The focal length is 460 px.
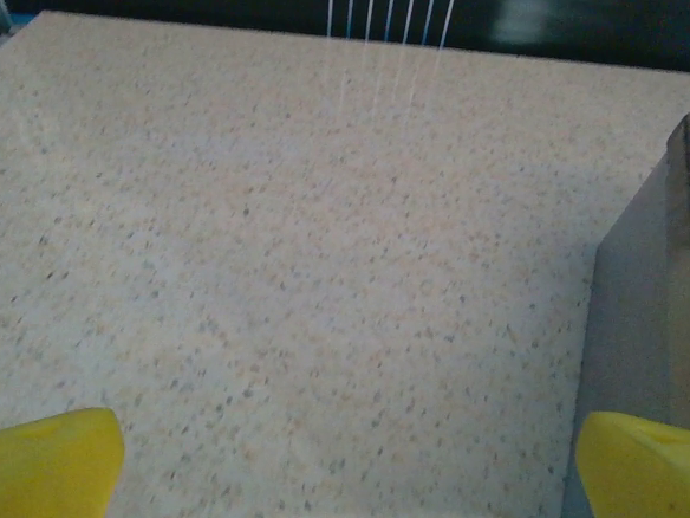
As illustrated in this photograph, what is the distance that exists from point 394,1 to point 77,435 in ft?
1.467

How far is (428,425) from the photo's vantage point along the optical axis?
0.185m

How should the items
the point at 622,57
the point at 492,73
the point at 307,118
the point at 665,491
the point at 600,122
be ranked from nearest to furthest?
the point at 665,491 → the point at 307,118 → the point at 600,122 → the point at 492,73 → the point at 622,57

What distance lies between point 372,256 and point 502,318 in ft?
0.238

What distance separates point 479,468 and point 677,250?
10.5 centimetres

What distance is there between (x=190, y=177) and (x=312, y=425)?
0.170 meters

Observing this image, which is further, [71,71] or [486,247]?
[71,71]

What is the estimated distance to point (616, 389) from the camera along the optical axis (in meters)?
0.164

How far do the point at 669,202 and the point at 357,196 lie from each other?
0.510 ft

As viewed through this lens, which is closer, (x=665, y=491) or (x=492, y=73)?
(x=665, y=491)

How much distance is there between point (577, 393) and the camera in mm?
201

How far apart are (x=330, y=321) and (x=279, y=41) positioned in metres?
0.305

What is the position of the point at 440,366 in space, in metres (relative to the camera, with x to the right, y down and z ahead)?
(0.042, 0.048, 0.204)

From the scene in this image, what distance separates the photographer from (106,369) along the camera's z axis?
19.0 cm

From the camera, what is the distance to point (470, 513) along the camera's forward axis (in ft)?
0.539

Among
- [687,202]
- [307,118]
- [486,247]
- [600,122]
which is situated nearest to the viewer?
[687,202]

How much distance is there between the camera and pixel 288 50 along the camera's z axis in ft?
1.332

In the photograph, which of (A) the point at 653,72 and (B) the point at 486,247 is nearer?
(B) the point at 486,247

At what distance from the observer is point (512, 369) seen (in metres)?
0.206

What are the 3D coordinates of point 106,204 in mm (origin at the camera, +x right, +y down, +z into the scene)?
(-134, -31, 257)

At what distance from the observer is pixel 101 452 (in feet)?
0.282

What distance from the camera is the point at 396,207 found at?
10.81 inches

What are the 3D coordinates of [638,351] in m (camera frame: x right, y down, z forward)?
(0.102, 0.032, 0.158)
